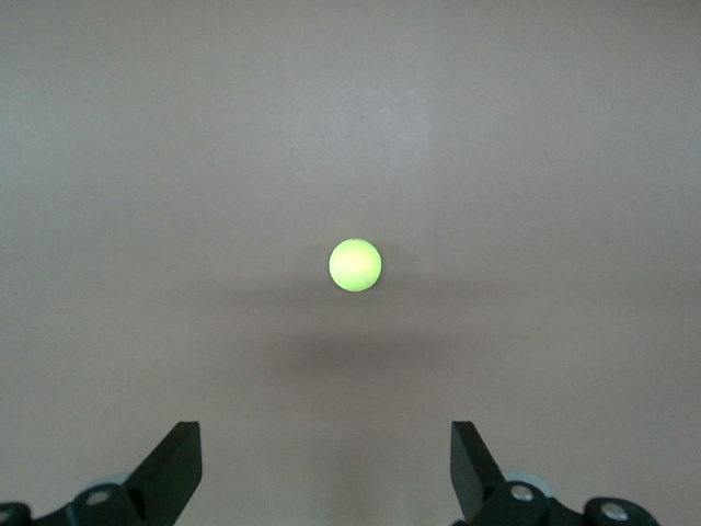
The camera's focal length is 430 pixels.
the point at x=599, y=243 z distance from camera:
55 cm
the point at x=679, y=486 depth estimate:
61 cm
distance from camera to the point at x=578, y=240:
55 cm
camera range to the point at x=296, y=401:
60 cm
